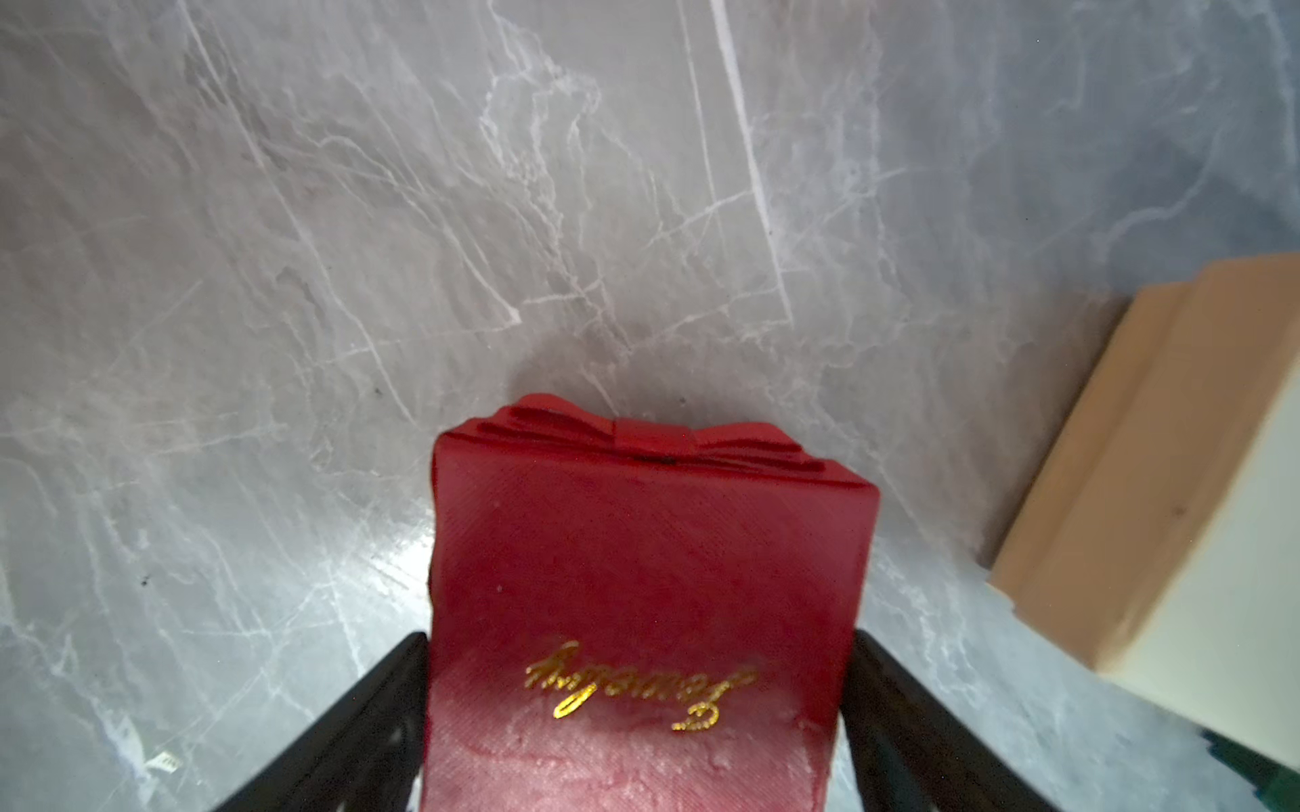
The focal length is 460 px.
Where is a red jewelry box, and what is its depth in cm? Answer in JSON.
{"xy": [647, 570], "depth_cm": 8.2}
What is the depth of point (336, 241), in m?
0.110
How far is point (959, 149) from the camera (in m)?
0.113
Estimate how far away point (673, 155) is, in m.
0.111
